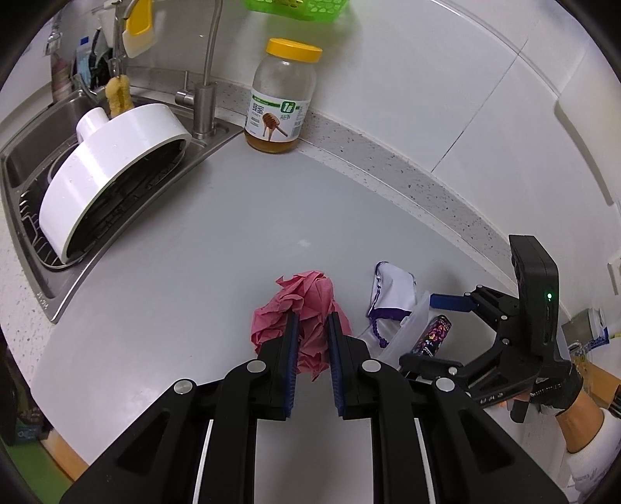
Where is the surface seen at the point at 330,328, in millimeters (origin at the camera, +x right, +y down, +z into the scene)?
(8, 30, 106)

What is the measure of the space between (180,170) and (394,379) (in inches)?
12.87

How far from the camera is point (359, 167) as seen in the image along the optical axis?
380 millimetres

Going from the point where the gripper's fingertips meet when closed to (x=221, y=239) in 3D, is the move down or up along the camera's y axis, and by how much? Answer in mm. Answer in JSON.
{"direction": "up", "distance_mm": 59}

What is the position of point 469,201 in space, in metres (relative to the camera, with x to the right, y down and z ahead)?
(0.272, -0.107, 0.341)

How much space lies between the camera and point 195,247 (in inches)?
8.95

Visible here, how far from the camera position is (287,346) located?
0.295 feet

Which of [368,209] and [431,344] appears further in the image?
[368,209]

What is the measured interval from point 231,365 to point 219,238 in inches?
5.20

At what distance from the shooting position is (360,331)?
0.782 feet

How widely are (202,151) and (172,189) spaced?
8.4cm

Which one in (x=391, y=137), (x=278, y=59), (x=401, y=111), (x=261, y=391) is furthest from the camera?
(x=391, y=137)

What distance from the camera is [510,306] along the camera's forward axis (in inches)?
7.12

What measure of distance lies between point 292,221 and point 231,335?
5.95 inches

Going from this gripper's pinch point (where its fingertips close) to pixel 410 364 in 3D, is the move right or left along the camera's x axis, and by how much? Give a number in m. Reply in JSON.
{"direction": "right", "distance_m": 0.081}

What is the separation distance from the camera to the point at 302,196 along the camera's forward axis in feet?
1.01

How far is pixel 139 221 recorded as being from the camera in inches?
8.58

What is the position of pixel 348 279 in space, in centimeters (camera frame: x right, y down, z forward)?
(3.9, 1.9, 26.6)

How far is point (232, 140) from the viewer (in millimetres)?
330

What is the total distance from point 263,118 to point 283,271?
0.692 feet

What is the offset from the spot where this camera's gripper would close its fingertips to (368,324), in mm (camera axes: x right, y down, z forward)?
(60, 32, 115)

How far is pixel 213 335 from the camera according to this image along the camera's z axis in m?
0.19

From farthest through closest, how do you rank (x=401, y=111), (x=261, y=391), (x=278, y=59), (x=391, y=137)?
(x=391, y=137) > (x=401, y=111) > (x=278, y=59) > (x=261, y=391)

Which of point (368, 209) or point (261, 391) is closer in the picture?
point (261, 391)

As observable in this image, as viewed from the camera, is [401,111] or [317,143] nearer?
[401,111]

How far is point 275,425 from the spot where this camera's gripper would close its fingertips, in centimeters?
11.7

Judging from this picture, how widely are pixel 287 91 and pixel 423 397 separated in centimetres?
32.8
